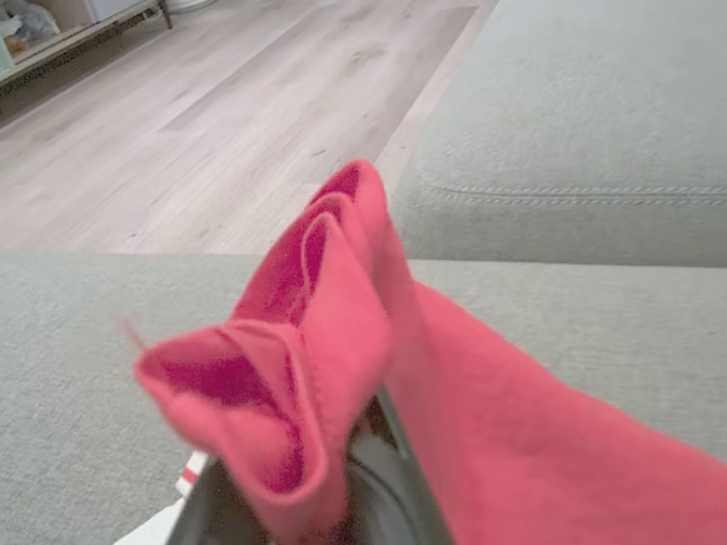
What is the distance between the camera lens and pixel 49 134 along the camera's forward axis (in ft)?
6.198

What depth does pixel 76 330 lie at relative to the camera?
1.077 feet

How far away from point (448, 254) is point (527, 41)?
0.911ft

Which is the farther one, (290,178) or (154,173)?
(154,173)

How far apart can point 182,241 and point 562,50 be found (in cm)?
80.3

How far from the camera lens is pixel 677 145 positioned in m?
0.435

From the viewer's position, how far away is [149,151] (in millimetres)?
1595

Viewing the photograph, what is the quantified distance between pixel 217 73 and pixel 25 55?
74.4 cm

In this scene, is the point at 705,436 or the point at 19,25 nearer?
the point at 705,436

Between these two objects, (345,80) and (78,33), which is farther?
(78,33)

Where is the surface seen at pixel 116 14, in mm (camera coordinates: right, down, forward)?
(-1007, -1060, 2489)

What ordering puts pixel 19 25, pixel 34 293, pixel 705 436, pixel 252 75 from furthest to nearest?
pixel 19 25
pixel 252 75
pixel 34 293
pixel 705 436

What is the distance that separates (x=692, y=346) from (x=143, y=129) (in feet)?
5.740

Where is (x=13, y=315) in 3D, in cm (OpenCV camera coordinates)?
(-21.4, 2.6, 35.7)

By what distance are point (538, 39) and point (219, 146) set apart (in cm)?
105.3

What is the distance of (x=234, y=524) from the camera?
0.223ft

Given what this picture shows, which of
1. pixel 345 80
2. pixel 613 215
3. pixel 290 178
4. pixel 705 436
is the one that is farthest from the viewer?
pixel 345 80

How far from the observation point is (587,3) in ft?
2.193

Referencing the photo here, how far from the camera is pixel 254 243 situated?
3.649 feet

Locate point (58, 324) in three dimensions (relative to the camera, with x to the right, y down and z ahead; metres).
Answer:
(-0.175, 0.029, 0.338)

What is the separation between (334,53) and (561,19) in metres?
1.454

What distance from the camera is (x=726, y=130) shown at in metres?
0.433

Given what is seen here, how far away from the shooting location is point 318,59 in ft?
6.443
